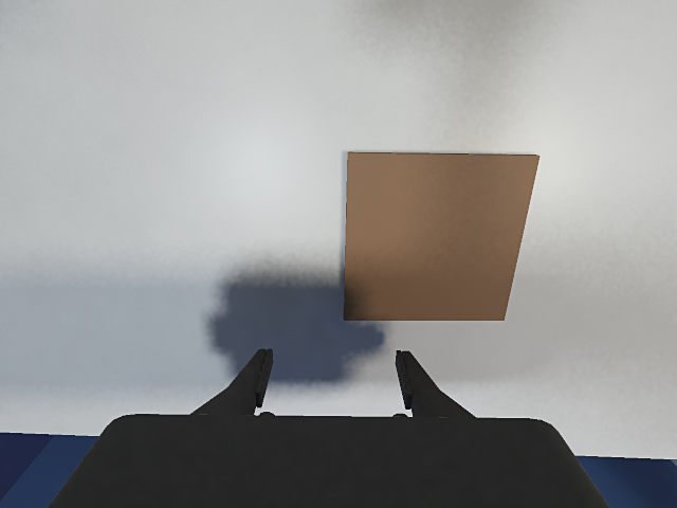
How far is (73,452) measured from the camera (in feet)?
1.156

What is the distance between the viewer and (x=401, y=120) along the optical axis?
12.8cm

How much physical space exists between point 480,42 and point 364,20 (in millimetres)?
39

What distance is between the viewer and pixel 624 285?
6.10 inches

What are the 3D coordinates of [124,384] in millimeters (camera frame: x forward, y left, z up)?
(168, 98, -60)

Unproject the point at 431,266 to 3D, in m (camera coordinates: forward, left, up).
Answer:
(0.146, -0.037, -0.005)

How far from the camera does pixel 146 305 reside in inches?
6.03

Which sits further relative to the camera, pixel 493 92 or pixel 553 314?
pixel 553 314

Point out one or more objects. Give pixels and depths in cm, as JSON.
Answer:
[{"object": "tile", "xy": [434, 234], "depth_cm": 14.1}]

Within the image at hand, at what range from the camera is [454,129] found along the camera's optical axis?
0.130m

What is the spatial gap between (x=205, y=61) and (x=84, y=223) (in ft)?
0.250

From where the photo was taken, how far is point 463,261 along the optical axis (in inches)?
5.74

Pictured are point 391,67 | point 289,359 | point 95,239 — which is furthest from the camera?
point 289,359

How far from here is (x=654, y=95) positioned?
0.127 m

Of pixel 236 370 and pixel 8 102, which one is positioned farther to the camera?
pixel 236 370

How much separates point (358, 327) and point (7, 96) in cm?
15.0

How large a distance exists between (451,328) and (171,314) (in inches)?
4.73

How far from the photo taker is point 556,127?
0.130m
